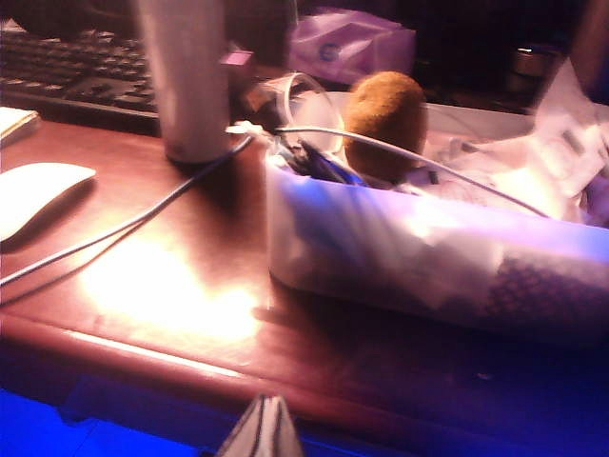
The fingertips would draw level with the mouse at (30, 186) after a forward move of 25 cm.
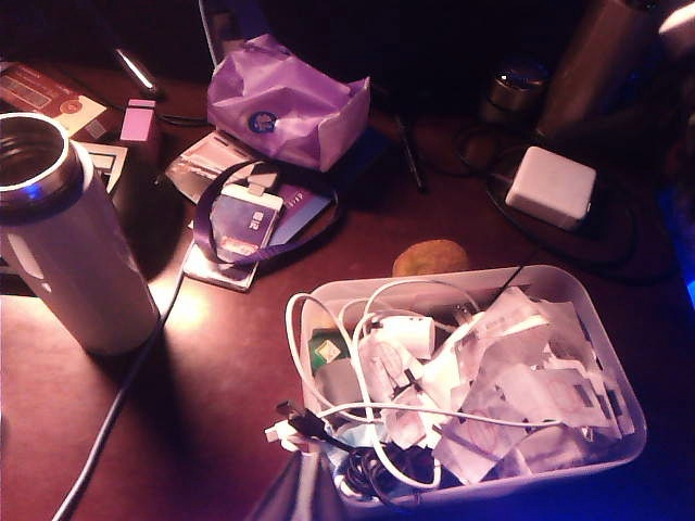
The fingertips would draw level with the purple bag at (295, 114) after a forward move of 41 cm.
